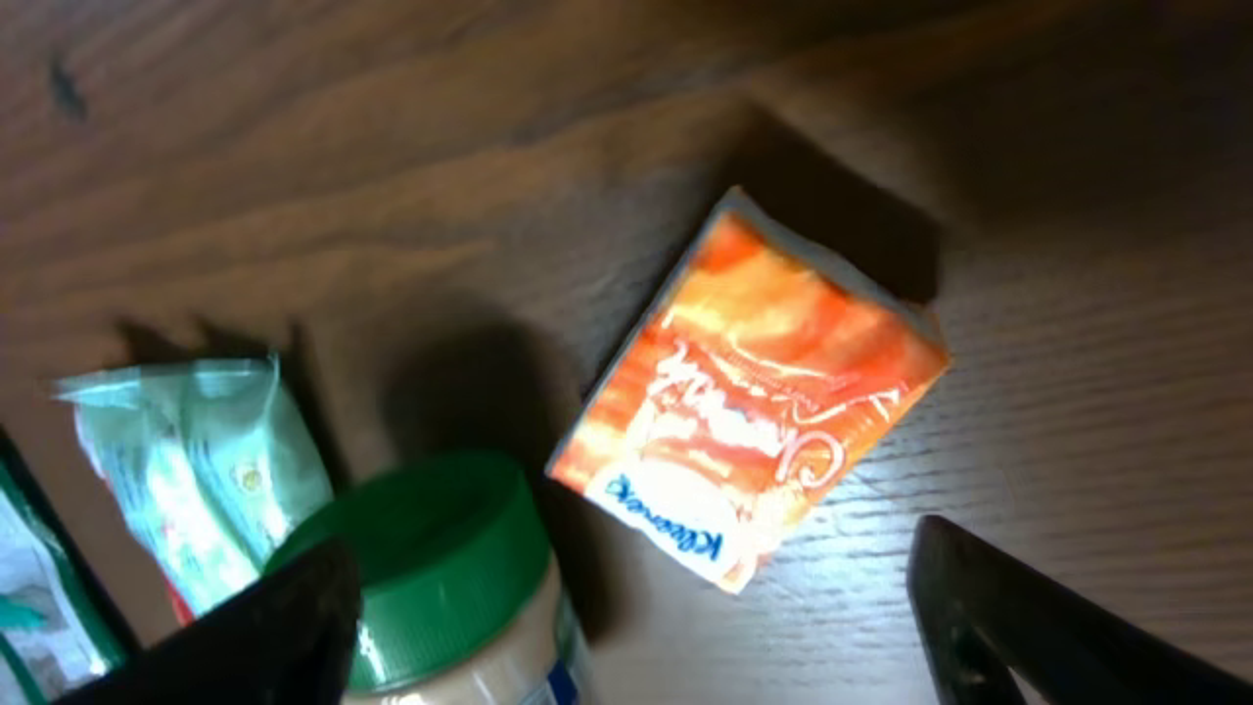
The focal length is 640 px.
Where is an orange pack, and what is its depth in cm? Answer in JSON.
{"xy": [754, 410], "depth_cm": 12.4}
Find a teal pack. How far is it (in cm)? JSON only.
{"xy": [186, 470], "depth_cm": 18.7}
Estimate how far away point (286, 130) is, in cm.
16.6
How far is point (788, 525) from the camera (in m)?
0.133
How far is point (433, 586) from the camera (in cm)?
13.2
